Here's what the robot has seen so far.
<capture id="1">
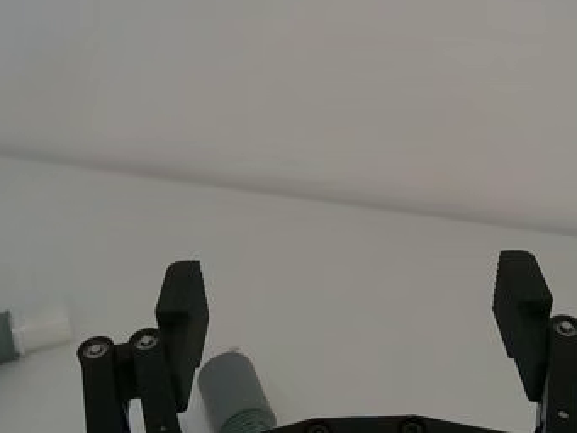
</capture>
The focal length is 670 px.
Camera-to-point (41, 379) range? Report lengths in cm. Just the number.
34.7
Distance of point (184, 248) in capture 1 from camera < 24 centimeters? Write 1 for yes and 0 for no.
0
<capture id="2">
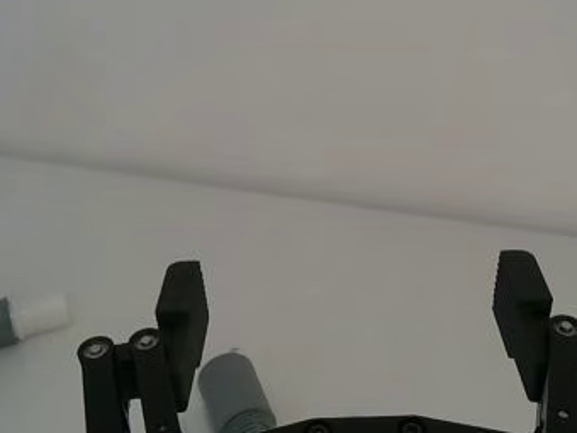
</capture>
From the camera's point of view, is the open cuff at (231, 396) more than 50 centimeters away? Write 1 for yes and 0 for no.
0
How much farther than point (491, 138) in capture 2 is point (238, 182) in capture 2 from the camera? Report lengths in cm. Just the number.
8.0
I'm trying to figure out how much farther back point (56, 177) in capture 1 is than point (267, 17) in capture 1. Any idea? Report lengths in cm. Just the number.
7.9
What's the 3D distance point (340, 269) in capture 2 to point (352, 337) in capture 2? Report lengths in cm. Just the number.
6.3
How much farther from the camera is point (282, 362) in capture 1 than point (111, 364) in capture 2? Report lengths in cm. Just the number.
21.6
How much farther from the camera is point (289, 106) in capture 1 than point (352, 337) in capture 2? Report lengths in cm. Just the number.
8.8
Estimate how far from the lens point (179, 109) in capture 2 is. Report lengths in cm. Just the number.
49.5
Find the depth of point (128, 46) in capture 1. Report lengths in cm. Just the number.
47.7
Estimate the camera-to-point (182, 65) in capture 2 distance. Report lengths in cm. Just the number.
47.5
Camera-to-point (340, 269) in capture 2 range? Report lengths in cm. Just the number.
43.1
